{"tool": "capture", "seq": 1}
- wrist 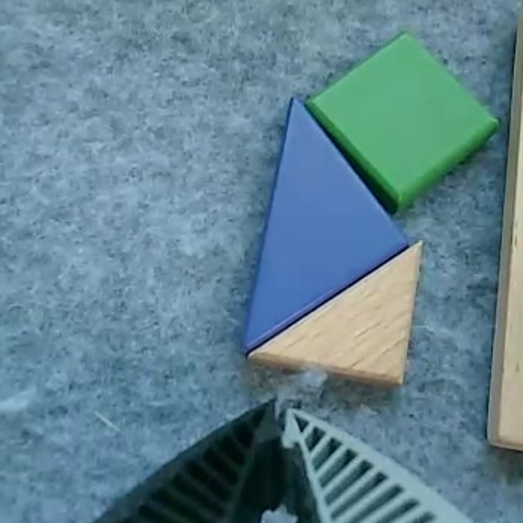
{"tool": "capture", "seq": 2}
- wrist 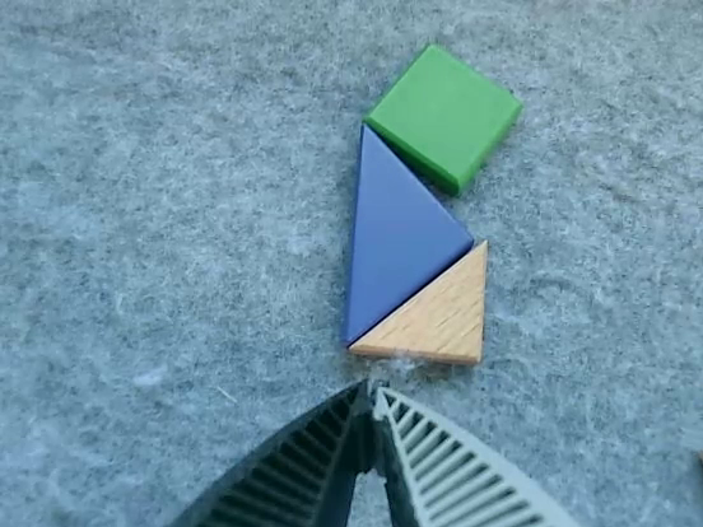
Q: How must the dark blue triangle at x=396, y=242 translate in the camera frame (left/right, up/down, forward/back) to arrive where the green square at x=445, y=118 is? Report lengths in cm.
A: 1.3 cm right, then 3.5 cm up, then 1.0 cm forward
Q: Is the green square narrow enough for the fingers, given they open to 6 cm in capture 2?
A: yep
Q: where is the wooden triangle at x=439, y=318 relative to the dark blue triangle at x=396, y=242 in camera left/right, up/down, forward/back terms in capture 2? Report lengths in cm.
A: 1.1 cm right, then 2.0 cm down, then 0.4 cm back
